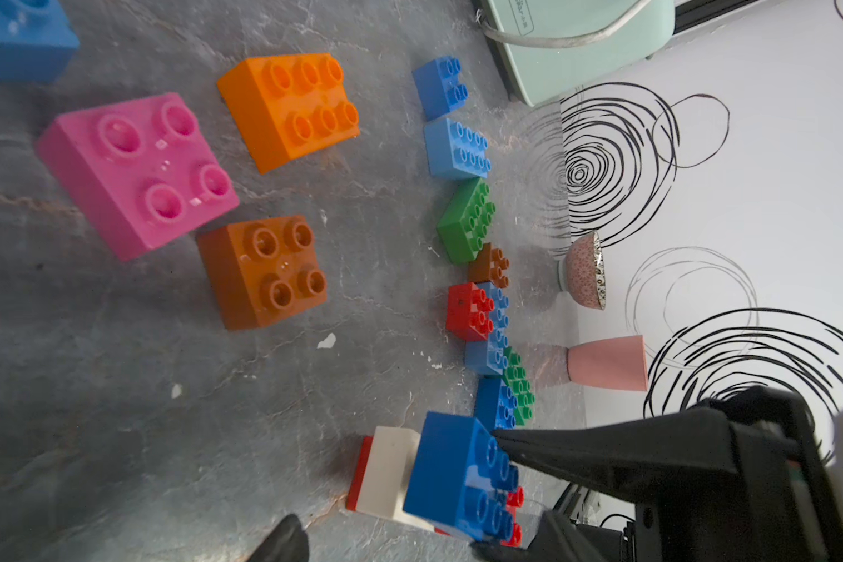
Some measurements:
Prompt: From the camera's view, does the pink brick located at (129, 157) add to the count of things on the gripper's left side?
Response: yes

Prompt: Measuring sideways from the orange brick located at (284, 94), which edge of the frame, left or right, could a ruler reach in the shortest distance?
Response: left

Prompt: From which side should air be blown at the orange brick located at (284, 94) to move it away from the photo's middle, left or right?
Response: right

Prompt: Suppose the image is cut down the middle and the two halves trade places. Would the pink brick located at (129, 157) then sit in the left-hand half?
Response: no

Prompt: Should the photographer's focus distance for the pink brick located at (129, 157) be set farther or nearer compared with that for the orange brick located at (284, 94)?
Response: nearer

